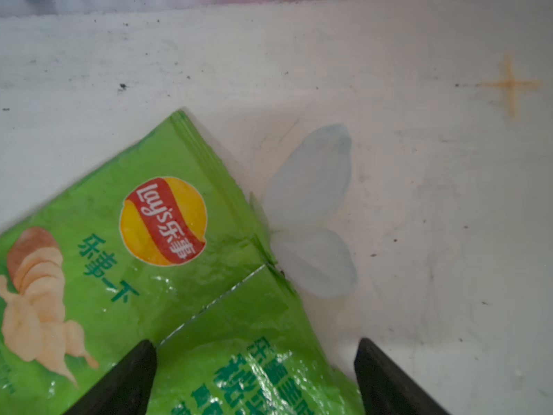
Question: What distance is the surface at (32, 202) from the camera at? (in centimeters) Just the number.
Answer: 10.7

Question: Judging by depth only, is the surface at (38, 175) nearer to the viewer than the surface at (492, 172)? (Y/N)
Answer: Y

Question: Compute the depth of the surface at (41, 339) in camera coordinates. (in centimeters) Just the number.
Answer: 8.8

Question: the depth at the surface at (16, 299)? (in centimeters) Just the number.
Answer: 8.9

